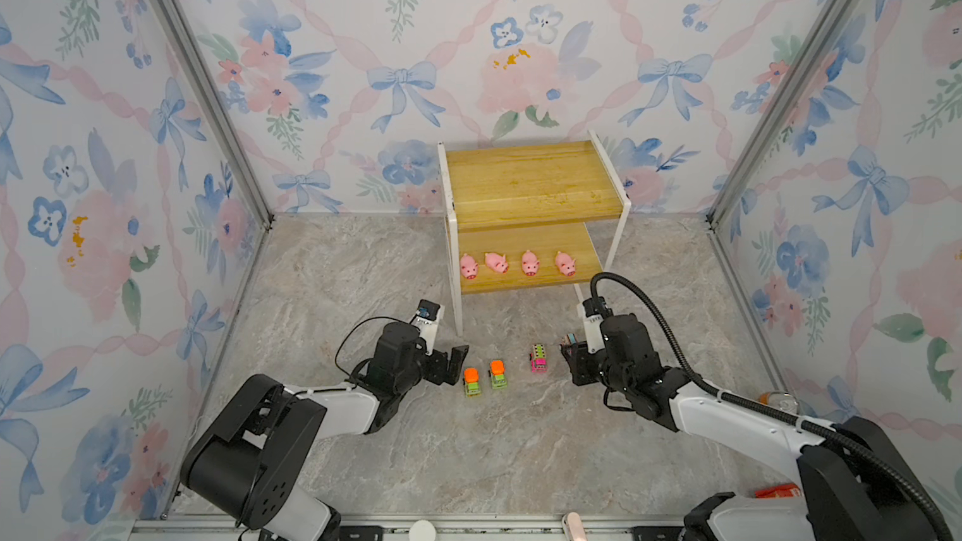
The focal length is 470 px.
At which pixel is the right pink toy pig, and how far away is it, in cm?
(565, 263), 89.8 cm
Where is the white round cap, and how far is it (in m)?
(423, 534), 0.706 m
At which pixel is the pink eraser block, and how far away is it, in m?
(574, 521), 0.755 m
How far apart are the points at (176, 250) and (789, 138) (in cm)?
125.2
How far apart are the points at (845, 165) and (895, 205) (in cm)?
12.2
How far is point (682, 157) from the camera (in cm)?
111.9
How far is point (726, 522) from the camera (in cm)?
61.8
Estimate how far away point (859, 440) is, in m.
0.449
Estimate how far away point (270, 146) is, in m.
1.097
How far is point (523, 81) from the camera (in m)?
0.978
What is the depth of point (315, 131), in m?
1.071
